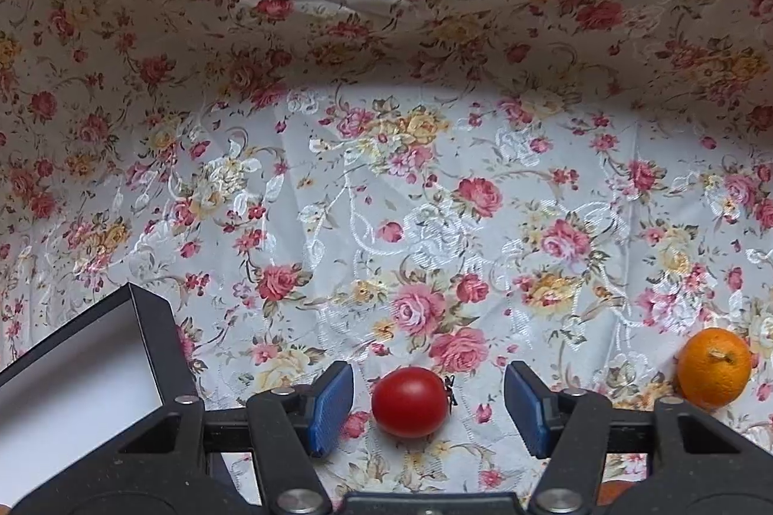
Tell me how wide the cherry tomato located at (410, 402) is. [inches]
1.5 in
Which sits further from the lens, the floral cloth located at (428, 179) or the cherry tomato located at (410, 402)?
The floral cloth
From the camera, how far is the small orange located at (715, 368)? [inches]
7.1 in
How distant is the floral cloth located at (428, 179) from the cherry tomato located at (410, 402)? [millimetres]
130 mm
